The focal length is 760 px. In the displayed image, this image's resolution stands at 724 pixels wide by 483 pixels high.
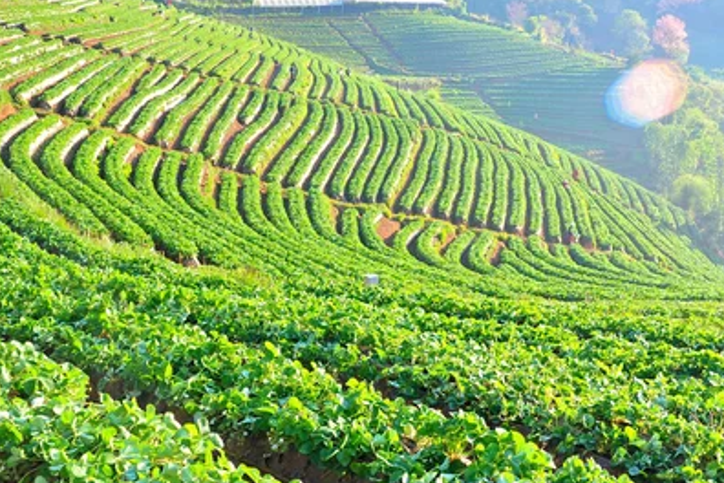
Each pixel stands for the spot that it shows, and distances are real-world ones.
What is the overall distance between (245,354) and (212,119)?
46231 mm

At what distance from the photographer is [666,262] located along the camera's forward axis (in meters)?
57.3

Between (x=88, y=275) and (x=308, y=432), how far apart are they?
32.1ft

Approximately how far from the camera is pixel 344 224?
45214mm

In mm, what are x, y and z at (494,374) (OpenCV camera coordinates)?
(1783, 1781, 10235)

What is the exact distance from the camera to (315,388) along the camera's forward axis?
842cm

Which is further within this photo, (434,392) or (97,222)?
(97,222)

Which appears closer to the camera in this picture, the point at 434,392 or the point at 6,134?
the point at 434,392

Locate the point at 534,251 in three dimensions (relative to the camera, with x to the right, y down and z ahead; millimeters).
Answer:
(11379, 655, 49989)

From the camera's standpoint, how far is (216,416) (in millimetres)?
8009

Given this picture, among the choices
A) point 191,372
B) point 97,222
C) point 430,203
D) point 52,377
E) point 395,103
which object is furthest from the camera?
point 395,103

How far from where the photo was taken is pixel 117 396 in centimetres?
911

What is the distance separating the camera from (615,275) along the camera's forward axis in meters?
47.4

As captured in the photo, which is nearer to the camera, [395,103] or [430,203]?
[430,203]

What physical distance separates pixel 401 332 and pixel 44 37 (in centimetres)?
5435

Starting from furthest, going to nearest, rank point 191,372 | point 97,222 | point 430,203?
point 430,203 → point 97,222 → point 191,372

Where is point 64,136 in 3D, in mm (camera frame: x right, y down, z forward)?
(-16174, -5730, 41382)

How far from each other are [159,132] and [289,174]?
8.64 m

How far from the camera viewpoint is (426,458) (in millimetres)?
7040

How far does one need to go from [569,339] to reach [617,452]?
7297 millimetres

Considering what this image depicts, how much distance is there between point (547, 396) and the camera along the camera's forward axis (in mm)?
9609

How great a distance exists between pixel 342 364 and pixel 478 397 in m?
2.11

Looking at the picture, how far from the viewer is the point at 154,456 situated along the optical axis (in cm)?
591
